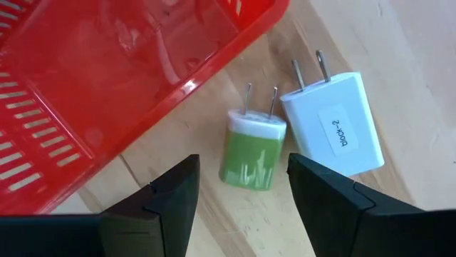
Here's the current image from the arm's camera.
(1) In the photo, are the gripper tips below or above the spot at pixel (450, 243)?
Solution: Above.
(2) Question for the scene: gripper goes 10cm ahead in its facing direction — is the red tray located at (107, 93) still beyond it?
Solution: Nope.
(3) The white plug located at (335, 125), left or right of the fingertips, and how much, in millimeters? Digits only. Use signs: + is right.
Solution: 42
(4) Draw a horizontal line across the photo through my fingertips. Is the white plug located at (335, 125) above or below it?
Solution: Above.
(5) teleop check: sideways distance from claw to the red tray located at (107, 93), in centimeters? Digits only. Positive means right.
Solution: -8.5
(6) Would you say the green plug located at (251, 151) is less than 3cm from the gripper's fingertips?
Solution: Yep.
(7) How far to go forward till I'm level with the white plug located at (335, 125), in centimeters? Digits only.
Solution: 1.2
